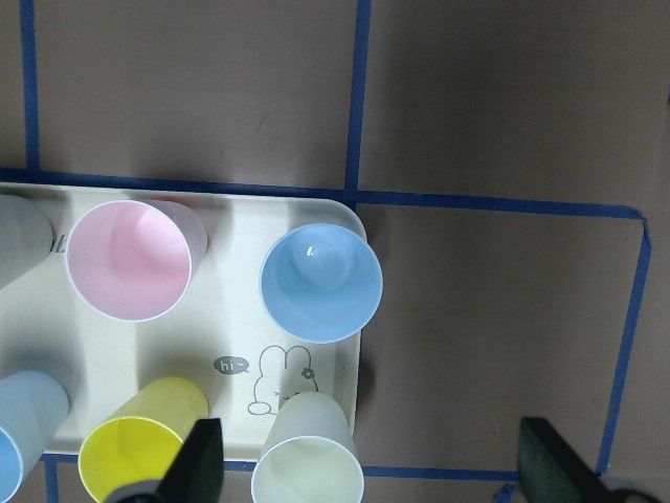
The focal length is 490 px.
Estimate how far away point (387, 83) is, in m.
0.358
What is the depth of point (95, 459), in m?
0.333
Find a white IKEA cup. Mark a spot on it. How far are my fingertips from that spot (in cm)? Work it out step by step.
Where the fingertips would meet: at (375, 427), depth ≈ 16.0 cm
White IKEA cup: at (308, 463), depth ≈ 40.1 cm
Forward = object depth - fingertip depth = 40.1 - 16.0 = 24.1 cm
Right of the fingertips ≈ -3.7 cm
Down from the fingertips ≈ 11.6 cm
Distance = sqrt(forward^2 + right^2 + down^2) = sqrt(24.1^2 + (-3.7)^2 + 11.6^2) = 27.0 cm
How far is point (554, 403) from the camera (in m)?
0.416
